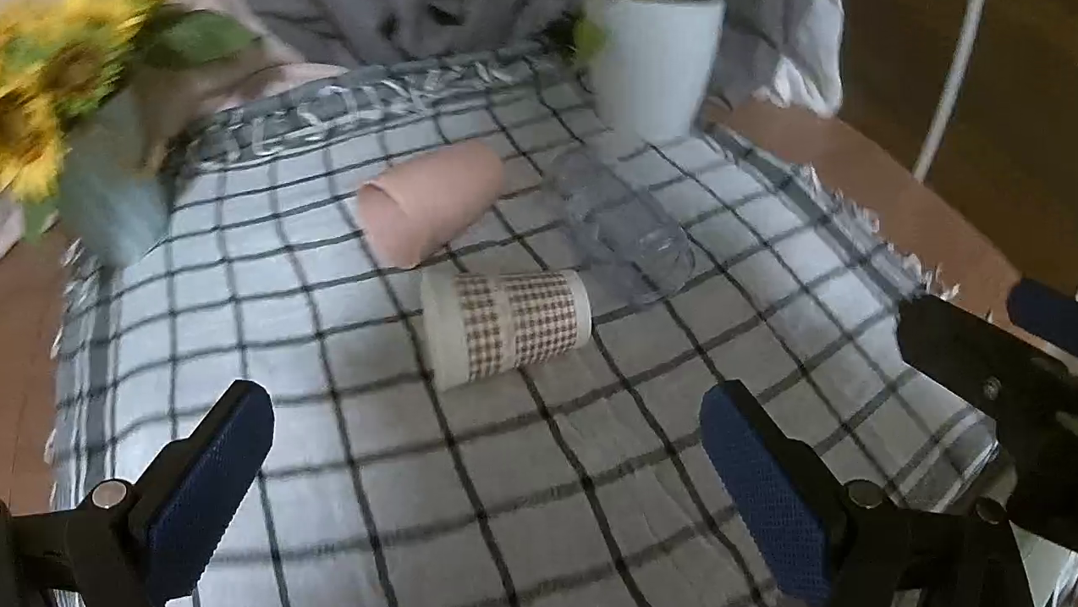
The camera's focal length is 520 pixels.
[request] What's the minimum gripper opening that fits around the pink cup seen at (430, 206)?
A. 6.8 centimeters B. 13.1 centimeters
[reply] A. 6.8 centimeters
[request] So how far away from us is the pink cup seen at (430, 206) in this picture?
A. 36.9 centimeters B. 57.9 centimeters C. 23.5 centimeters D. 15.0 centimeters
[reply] A. 36.9 centimeters
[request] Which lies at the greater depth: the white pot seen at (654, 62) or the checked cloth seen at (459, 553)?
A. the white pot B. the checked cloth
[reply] A. the white pot
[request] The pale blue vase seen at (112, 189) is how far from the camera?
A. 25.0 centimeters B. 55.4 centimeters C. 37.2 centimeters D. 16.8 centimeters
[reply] C. 37.2 centimeters
